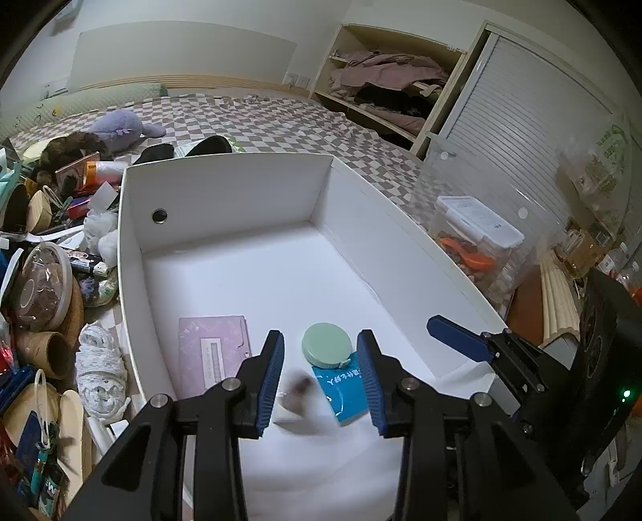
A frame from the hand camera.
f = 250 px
### For an observer opposite the camera and looking at it, does the pink packet @ [211, 353] appear to the right of the round green compact?
yes

### Looking from the camera, where would a wedge on the pink packet @ [211, 353] stop it from drifting sideways into the round green compact, right or left?
right

